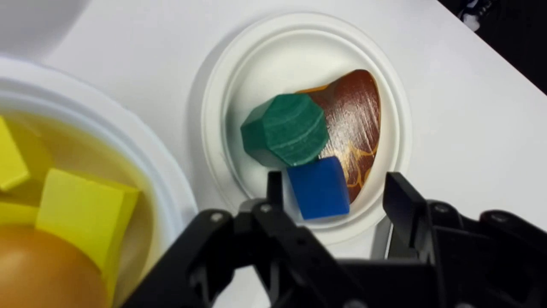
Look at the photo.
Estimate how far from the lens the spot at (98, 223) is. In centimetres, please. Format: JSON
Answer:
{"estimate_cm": 11.9}
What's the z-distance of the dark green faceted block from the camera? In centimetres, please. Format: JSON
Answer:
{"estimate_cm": 16.8}
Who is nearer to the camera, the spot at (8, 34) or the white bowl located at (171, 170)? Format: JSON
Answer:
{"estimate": "white bowl located at (171, 170)"}
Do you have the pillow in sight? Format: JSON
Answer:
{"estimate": false}
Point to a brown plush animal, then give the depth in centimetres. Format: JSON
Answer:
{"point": null, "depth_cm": null}
